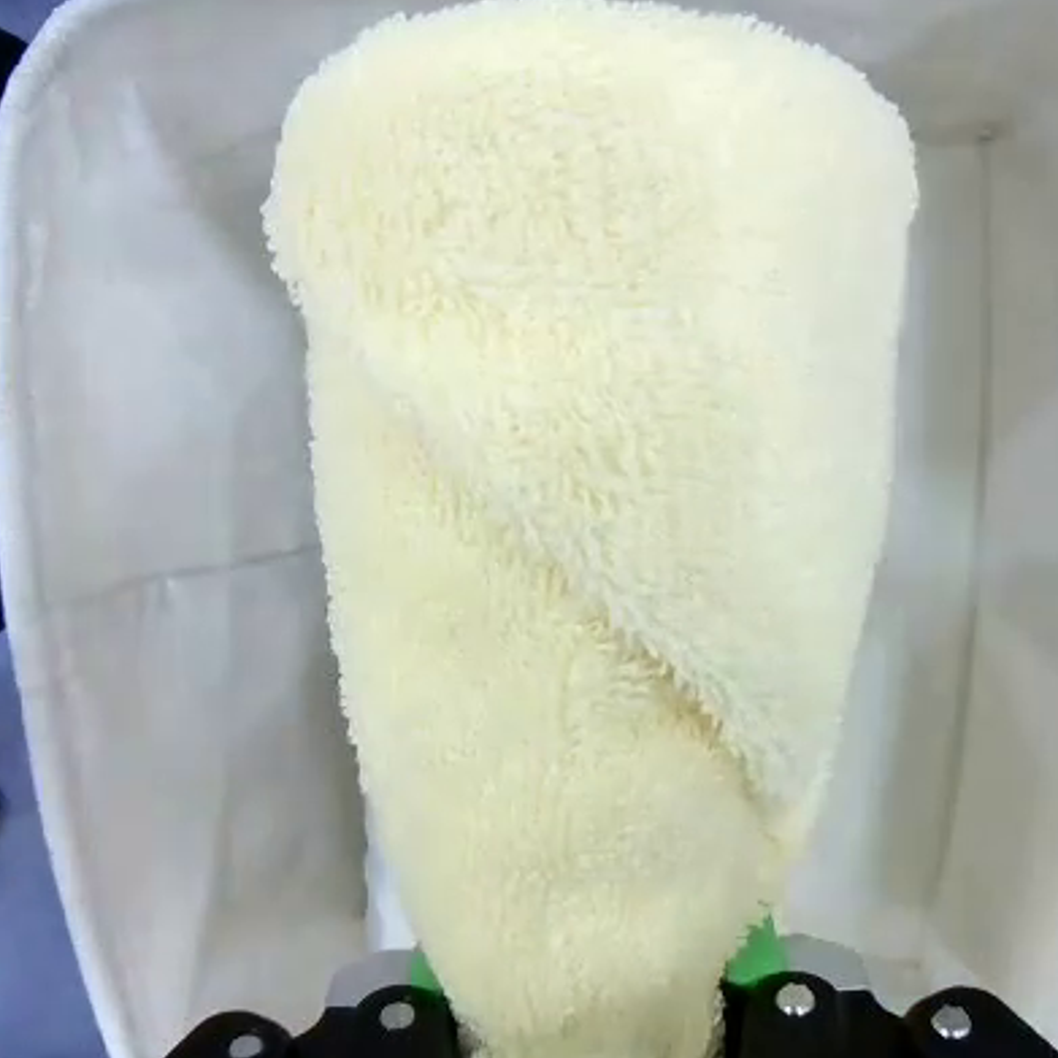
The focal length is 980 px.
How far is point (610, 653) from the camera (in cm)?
9.3
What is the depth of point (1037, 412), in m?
0.21
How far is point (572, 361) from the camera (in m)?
0.09
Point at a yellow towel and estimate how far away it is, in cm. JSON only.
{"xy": [588, 234], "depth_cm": 8.1}
